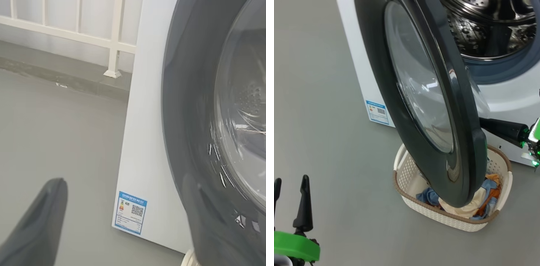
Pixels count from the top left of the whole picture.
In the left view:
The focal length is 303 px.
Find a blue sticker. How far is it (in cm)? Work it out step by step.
Pixel: (131, 213)
Opposite edges: (114, 210), (144, 216)
Span in pixels = √((144 - 114)² + (216 - 210)²) = 31 px
True span ≈ 6.7 cm
Distance from the camera = focal length × true span / span in pixels = 303 × 6.7 / 31 = 65.5 cm
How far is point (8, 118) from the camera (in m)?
1.065
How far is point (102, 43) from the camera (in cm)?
126.3
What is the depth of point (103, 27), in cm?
125.2
